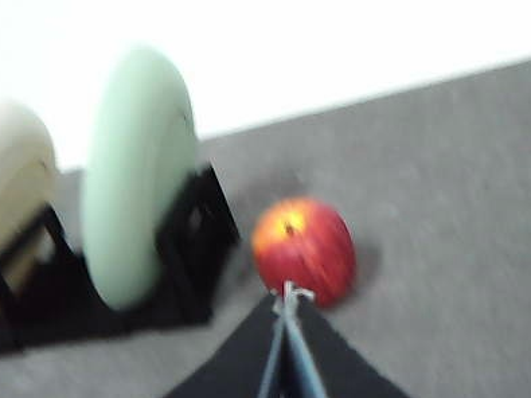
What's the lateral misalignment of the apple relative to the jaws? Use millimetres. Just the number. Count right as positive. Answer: 7
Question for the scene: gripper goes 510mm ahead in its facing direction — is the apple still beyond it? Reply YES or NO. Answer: NO
